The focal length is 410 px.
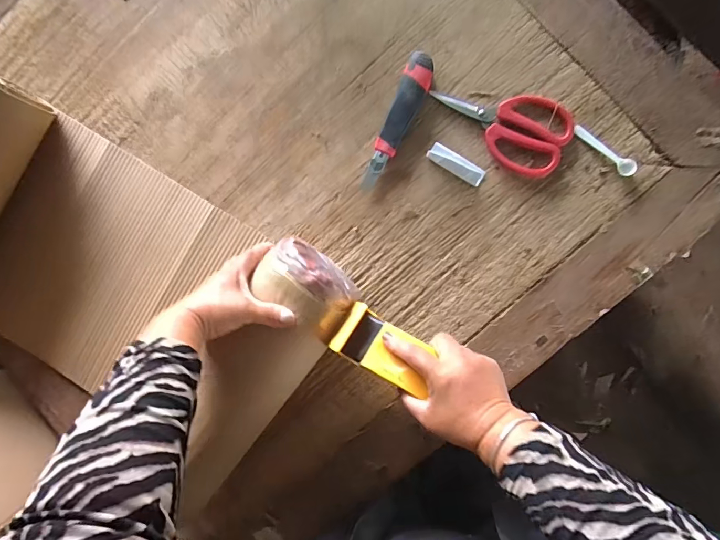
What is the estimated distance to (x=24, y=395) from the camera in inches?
25.13

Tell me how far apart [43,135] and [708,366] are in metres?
1.574

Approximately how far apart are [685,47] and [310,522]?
100.2 centimetres

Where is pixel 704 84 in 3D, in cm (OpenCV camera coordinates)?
(87.2, -46.8, 103.3)

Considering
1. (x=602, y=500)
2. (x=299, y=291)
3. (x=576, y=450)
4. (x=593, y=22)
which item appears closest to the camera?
(x=602, y=500)

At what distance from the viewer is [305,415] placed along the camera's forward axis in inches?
23.16

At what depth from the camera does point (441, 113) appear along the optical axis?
541mm

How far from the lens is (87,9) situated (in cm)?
59.2

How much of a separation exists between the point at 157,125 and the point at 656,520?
70.9 centimetres

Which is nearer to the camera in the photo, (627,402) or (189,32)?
(189,32)

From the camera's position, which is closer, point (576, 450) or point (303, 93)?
point (576, 450)

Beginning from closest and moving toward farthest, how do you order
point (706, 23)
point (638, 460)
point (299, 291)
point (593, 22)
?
point (299, 291), point (593, 22), point (706, 23), point (638, 460)

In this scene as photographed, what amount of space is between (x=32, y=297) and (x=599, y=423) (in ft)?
4.391

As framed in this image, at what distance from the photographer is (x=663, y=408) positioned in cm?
113.2

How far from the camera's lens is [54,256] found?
59.8 cm

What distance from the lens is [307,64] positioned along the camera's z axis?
57.1cm

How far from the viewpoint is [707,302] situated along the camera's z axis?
1.075 m

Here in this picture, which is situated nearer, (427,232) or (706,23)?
(427,232)

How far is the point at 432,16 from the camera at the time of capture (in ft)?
1.759

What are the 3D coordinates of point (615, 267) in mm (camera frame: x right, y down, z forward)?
(333, -3, 532)

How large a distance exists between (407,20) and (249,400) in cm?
53.1

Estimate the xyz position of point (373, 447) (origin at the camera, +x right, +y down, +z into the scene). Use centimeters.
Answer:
(2.0, 25.0, 57.5)

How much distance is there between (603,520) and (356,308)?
0.954 feet
